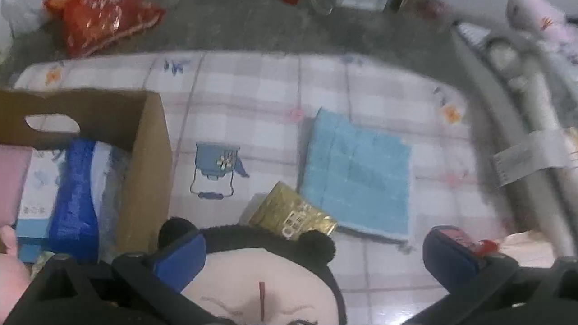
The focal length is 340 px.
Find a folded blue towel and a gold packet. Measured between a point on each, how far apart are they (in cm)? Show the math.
Folded blue towel: pixel (359, 175), depth ~ 40.9 cm
Gold packet: pixel (292, 214), depth ~ 33.6 cm
Offset across the image ~ 8.5 cm
Depth offset = 40.9 - 33.6 = 7.3 cm
Straight-line distance = sqrt(offset across the image**2 + depth offset**2) = sqrt(8.5**2 + 7.3**2) = 11.2 cm
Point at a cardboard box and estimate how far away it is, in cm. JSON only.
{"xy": [146, 164], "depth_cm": 25.4}
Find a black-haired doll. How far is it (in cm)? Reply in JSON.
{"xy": [267, 281], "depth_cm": 22.2}
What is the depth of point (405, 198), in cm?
41.2
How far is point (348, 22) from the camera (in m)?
1.437
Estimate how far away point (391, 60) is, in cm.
135.8
